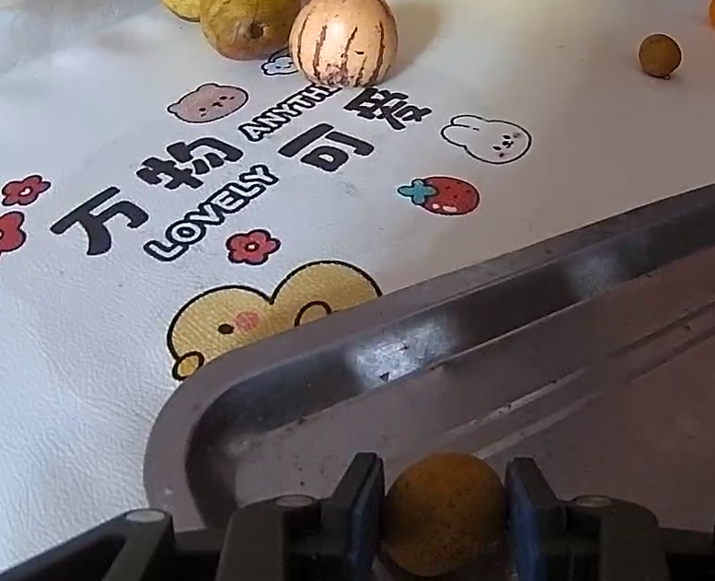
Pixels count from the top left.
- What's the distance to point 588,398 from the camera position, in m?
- Somewhere near 0.193m.
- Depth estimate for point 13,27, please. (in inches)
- It's about 12.8in away.
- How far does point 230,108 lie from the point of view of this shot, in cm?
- Roughly 31.0cm.
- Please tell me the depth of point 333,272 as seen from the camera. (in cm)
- It's about 23.1cm away.
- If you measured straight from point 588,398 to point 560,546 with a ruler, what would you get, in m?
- Just about 0.102m.
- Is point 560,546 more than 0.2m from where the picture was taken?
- no
